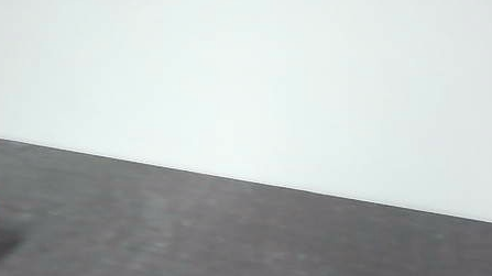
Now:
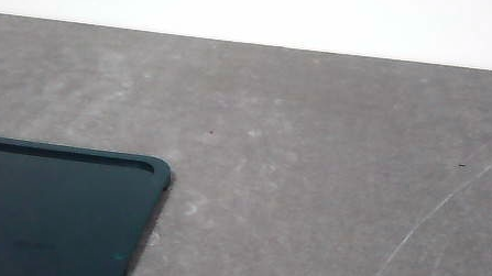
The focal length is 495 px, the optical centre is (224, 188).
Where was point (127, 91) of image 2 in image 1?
[167, 242]
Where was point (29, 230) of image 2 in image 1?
out of view
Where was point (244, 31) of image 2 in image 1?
[274, 176]
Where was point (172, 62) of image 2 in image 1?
[208, 208]
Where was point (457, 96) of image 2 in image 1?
[469, 255]
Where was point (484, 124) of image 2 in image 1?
out of view
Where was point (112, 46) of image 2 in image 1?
[157, 189]
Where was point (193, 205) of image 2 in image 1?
out of view
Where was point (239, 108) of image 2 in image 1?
[265, 264]
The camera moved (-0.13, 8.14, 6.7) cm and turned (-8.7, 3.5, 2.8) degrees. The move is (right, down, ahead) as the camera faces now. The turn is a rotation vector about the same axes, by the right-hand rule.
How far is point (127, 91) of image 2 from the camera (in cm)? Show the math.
Match in image 1: (167, 242)
Lens distortion: small
Without the rotation = (167, 242) rotated by (8.7, -3.5, -2.8) degrees = (137, 170)
Disparity in y = 170 - 91 = 79 px
Pixels from centre = 170 - 188 = -18 px
Depth = (focal length × move down - pixels from centre × move ahead) / disparity = (495 × 8.14 - (-18) × 6.7) / 79 = (4029.3 - (-120.6)) / 79 = 4149.9 / 79 = 52.5 cm
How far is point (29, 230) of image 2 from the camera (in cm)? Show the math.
Match in image 1: out of view, so can't triangulate
Depth by eye ≈ 31.6 cm
